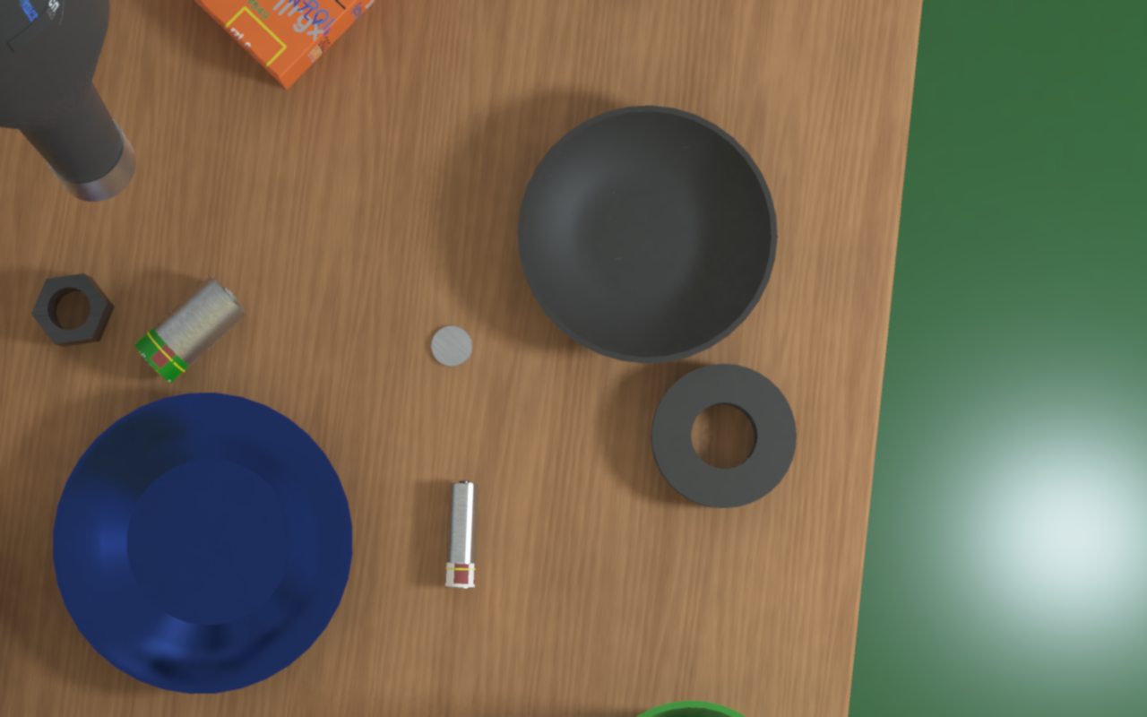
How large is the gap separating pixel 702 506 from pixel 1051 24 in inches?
31.76

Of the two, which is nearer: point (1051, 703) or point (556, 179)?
point (556, 179)

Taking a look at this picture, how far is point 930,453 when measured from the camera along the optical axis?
1.61 metres

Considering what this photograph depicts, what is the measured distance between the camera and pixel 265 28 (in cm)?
97.7

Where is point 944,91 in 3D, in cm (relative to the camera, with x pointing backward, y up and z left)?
(-163.5, 21.6, -30.1)

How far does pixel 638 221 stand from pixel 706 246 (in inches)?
1.41

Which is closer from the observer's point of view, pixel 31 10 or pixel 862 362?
pixel 31 10

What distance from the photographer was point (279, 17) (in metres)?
0.98

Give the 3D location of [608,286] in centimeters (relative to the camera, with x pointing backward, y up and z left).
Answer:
(-99.1, 3.5, -1.7)

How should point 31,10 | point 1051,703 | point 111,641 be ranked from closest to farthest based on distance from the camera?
1. point 31,10
2. point 111,641
3. point 1051,703

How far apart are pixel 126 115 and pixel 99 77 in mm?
23

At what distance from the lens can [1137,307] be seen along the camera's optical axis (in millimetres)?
1622

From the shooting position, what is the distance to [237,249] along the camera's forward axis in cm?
99.6

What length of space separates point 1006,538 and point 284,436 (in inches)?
31.79

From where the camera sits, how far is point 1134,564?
1607 mm

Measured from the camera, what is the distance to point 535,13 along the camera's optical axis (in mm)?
1005

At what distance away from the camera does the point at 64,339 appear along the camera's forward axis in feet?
3.20
